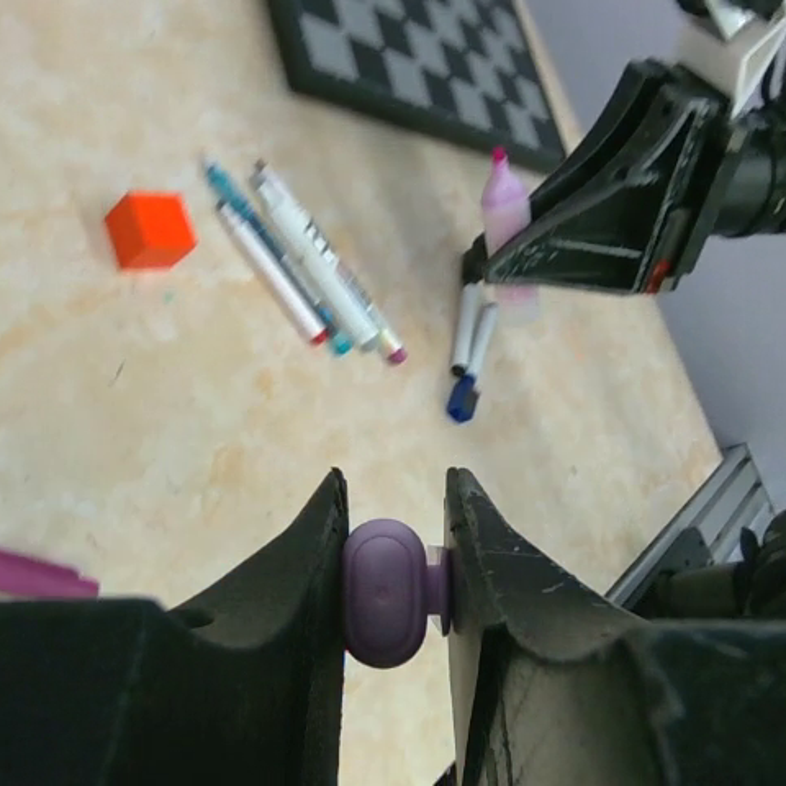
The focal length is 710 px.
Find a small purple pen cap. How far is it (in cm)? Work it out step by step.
Pixel: (393, 590)
Endpoints: (397, 521), (397, 665)
Apparent size = 665 - 521 = 144 px
Actual size ≈ 2.3 cm
Depth = focal length · actual size / apparent size = 710 · 2.3 / 144 = 11.3 cm
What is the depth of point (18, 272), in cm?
27.3
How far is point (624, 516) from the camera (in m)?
0.55
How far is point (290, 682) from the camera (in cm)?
6.5
